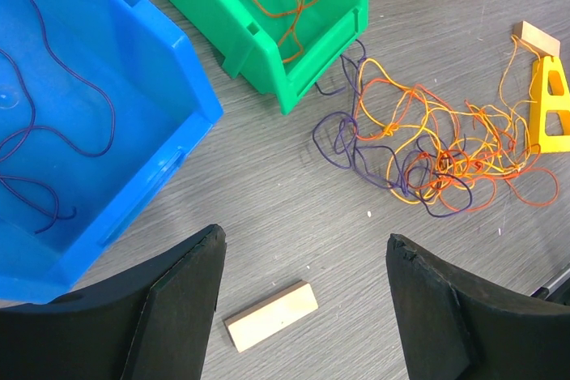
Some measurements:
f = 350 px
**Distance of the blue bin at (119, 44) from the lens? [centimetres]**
Roughly 21 centimetres

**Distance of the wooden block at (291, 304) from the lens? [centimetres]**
Roughly 29 centimetres

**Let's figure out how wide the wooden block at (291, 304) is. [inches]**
Roughly 1 inch

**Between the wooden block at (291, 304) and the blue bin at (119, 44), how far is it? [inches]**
Roughly 9 inches

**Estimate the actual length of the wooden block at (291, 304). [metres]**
Roughly 0.07 metres

